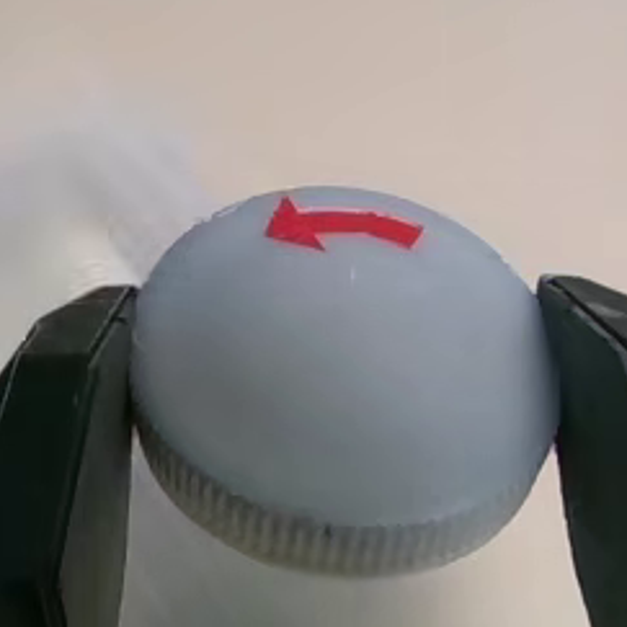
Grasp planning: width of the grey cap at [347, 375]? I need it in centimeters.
Roughly 4.9 centimeters.

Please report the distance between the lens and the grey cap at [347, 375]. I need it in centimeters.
Roughly 11.3 centimeters.

